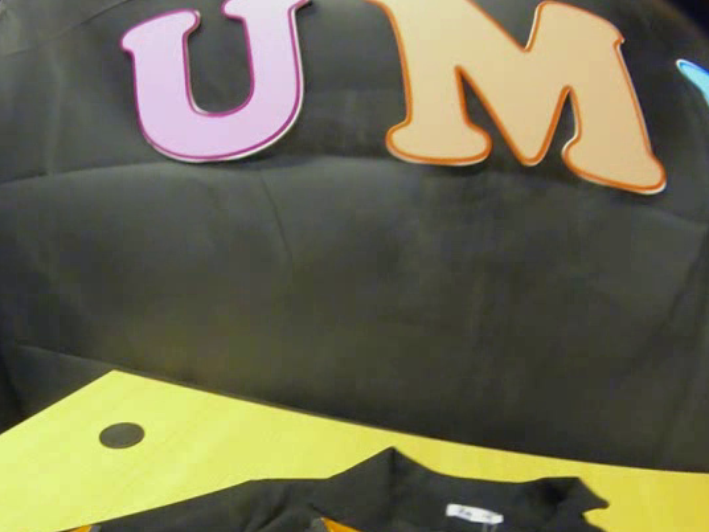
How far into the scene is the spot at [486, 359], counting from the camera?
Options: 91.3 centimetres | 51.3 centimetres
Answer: 51.3 centimetres
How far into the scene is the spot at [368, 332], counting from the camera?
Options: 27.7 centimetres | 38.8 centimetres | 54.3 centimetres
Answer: 54.3 centimetres
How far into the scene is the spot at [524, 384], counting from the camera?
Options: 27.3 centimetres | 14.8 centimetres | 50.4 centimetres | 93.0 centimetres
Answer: 50.4 centimetres
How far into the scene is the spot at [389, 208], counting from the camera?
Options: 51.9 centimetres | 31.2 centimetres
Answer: 51.9 centimetres
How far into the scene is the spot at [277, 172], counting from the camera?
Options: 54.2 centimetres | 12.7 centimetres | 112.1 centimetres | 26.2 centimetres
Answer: 54.2 centimetres
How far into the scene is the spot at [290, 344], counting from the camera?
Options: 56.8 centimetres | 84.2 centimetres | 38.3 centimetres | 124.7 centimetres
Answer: 56.8 centimetres
